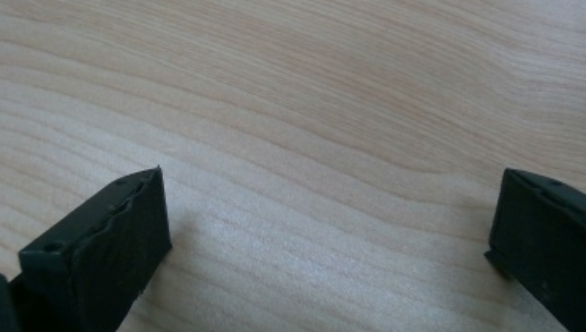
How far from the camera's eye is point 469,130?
11.3 centimetres

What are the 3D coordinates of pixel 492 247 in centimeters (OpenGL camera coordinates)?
(5.6, -2.3, -9.6)

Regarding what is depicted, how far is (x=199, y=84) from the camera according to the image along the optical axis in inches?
4.83

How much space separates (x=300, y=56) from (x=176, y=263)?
0.083 m

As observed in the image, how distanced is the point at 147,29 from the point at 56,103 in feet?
0.144

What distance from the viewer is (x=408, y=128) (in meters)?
0.113

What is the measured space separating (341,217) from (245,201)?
29 mm

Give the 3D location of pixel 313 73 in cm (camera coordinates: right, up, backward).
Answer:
(0.7, 3.4, -12.4)

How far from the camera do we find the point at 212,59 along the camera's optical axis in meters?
0.128

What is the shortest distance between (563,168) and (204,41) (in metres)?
0.131

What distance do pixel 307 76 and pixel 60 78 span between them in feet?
0.296

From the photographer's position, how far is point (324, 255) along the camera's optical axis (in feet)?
0.314

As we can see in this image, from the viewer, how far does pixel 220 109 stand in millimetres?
118

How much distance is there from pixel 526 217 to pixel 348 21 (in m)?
0.096

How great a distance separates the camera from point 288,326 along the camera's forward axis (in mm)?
88

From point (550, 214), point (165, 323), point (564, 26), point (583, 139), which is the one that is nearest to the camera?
point (550, 214)

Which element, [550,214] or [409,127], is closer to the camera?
[550,214]

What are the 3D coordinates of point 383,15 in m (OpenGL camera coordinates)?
(0.036, 0.061, -0.137)

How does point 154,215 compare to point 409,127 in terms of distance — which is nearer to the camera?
point 154,215

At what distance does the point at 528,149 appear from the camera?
0.359ft

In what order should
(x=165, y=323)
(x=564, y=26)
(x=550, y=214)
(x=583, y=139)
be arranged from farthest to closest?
(x=564, y=26), (x=583, y=139), (x=165, y=323), (x=550, y=214)

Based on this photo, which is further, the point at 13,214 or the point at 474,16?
the point at 474,16

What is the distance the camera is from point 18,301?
56 mm
